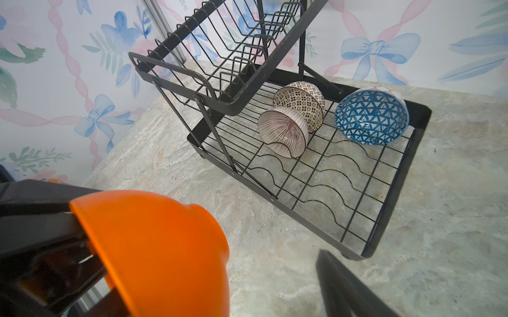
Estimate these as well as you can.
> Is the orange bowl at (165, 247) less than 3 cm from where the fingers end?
No
